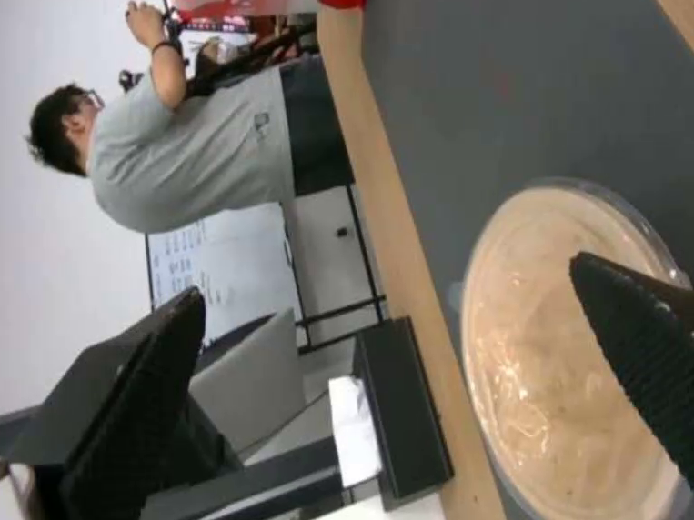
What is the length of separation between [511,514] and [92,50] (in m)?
4.238

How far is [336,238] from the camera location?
11.744ft

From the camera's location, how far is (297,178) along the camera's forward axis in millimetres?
1484

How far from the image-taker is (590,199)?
0.687 ft

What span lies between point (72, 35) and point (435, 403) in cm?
420.4

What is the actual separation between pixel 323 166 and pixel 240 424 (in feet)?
3.063

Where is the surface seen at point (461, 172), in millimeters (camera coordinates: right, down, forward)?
(126, -72, 484)

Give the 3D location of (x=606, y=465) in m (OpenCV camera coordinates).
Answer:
(0.155, 0.092, 0.264)

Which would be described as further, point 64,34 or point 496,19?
point 64,34

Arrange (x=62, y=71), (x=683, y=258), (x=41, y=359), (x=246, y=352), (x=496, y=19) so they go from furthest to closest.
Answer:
1. (x=62, y=71)
2. (x=41, y=359)
3. (x=246, y=352)
4. (x=496, y=19)
5. (x=683, y=258)

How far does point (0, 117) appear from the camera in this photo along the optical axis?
338.4 cm

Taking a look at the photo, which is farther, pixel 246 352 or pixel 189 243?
pixel 189 243

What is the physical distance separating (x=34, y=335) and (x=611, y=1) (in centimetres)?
352.6

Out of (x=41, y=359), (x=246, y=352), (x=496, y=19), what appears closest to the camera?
(x=496, y=19)

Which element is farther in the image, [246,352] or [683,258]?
[246,352]

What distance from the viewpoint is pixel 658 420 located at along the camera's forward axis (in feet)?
0.313

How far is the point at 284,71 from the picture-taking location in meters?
1.425

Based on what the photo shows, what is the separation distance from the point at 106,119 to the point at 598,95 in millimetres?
1369

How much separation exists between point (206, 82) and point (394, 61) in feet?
3.386

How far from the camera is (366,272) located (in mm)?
3521

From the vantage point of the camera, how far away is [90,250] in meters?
3.143

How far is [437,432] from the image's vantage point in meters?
0.673

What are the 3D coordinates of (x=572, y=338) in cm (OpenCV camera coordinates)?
(15.6, 4.1, 30.5)
